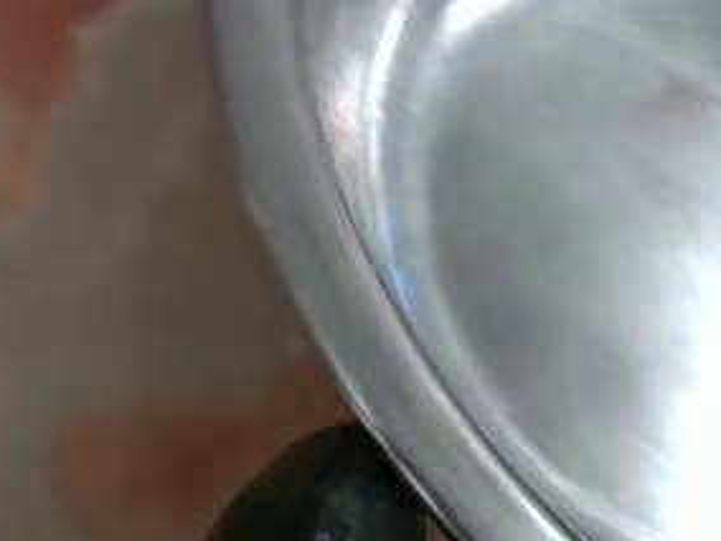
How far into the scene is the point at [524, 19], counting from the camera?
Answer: 16.2 centimetres
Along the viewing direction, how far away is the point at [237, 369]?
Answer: 13.0 centimetres
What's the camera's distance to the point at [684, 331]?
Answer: 14.7 centimetres
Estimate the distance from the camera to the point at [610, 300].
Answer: 14.6 centimetres
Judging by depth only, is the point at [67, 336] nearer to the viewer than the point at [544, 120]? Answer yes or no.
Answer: Yes
